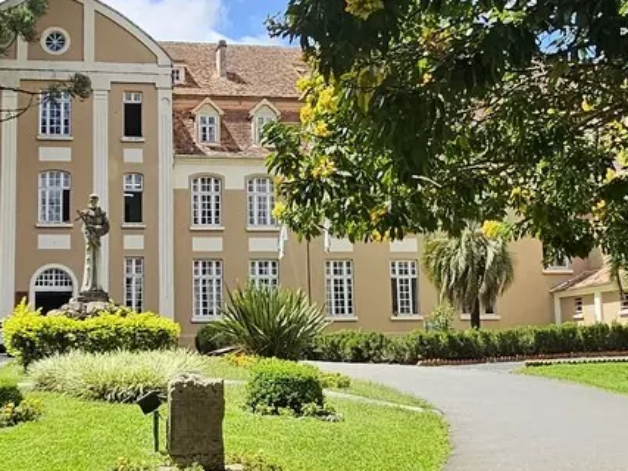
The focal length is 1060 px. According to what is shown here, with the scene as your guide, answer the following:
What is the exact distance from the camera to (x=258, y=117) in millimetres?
41129

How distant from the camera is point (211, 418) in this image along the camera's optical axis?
407 inches

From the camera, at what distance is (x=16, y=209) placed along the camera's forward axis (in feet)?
120

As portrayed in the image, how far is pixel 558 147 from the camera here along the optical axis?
9.93 m

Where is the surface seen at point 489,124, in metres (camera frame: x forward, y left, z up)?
(9.59, -1.55, 0.99)

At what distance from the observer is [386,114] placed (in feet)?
21.0

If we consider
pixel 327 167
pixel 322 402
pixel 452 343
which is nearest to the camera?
pixel 327 167

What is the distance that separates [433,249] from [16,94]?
15447 millimetres

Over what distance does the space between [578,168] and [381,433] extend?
198 inches

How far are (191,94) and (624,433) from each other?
2933 cm

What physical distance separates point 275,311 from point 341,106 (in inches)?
720

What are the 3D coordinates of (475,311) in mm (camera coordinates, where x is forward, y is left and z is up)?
(36739, -5427, -2540)

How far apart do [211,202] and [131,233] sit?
346 cm

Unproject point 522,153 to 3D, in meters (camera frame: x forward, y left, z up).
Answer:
(9.41, -1.81, 0.72)

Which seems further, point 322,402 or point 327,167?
point 322,402

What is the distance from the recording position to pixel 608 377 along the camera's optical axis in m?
25.0

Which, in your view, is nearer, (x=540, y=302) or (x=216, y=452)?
(x=216, y=452)

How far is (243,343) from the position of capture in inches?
1013

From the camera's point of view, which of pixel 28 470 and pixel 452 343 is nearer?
pixel 28 470

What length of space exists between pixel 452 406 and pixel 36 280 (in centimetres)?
2171

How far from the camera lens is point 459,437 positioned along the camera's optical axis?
580 inches

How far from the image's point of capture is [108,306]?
23.1m

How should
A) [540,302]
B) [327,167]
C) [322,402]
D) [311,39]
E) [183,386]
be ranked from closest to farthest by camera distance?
[311,39] → [327,167] → [183,386] → [322,402] → [540,302]
